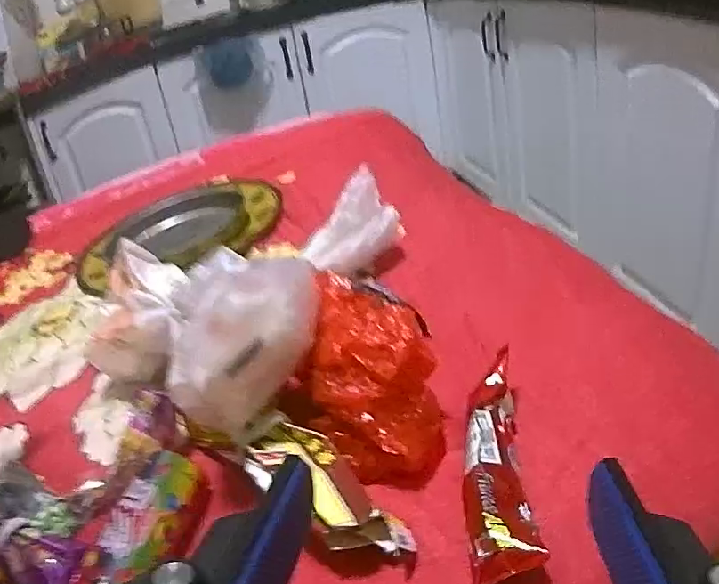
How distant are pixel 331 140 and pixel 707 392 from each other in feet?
1.545

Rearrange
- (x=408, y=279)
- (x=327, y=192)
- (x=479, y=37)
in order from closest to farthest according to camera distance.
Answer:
(x=408, y=279) → (x=327, y=192) → (x=479, y=37)

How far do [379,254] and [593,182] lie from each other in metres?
0.799

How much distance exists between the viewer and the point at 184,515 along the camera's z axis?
21.1 cm

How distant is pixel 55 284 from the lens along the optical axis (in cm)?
44.4

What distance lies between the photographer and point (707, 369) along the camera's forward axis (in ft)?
0.764

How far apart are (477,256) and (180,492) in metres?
0.229

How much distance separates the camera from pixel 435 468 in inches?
8.67

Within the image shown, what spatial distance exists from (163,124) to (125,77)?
0.616ft

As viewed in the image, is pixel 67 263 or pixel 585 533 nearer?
pixel 585 533

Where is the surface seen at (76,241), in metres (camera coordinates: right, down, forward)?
(-0.300, -0.057, 0.521)

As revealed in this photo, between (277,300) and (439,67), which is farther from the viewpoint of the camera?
(439,67)

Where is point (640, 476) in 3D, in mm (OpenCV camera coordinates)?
(112, 75, 191)

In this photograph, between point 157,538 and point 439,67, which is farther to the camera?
point 439,67

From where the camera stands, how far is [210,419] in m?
0.208

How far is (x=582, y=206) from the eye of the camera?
1066 mm

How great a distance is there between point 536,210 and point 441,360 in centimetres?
110.3

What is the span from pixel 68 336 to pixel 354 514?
0.289 meters

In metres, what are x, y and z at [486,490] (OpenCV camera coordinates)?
(0.045, 0.072, 0.186)

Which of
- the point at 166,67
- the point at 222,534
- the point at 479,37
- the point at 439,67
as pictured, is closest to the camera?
the point at 222,534

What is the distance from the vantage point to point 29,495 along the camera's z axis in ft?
0.745

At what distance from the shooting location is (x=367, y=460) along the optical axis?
0.218m

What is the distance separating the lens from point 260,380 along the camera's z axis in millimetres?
215
